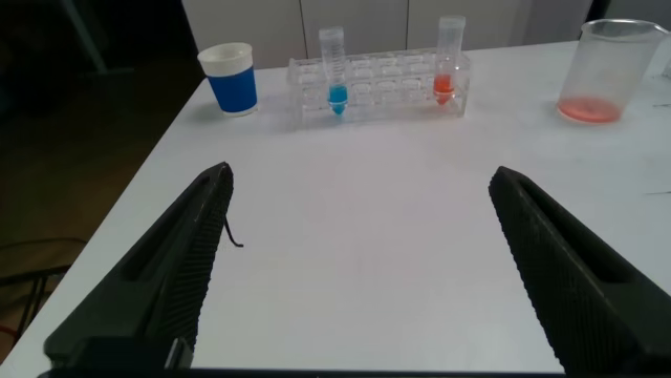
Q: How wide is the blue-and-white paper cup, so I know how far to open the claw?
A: About 6.3cm.
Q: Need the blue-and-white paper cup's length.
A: About 10.6cm.
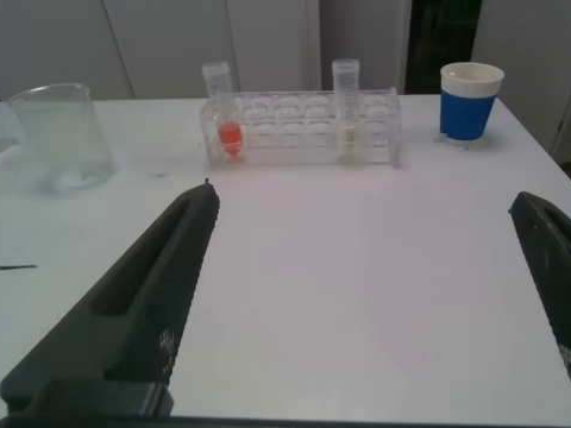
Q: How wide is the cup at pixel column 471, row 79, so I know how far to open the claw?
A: About 6.3cm.
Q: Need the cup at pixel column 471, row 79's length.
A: About 10.5cm.
